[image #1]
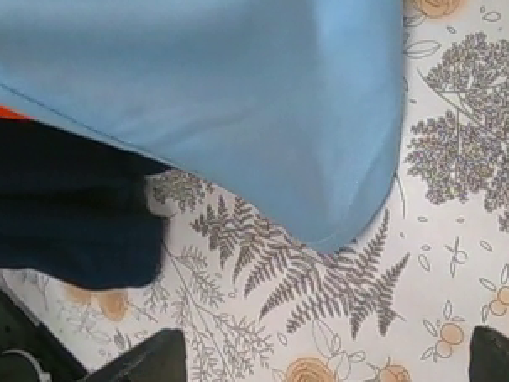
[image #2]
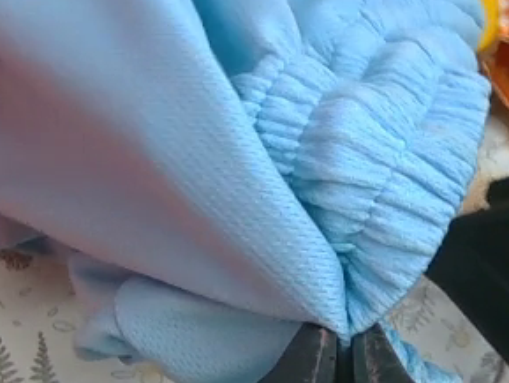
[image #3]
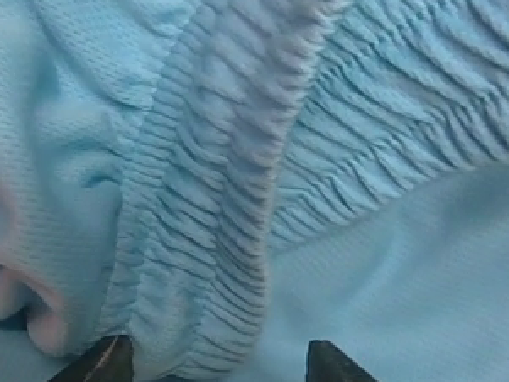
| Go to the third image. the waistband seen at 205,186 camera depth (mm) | 148 |
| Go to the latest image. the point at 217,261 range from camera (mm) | 152 |
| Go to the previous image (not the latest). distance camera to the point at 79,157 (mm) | 173 |
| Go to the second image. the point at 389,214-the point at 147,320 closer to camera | point at 389,214 |
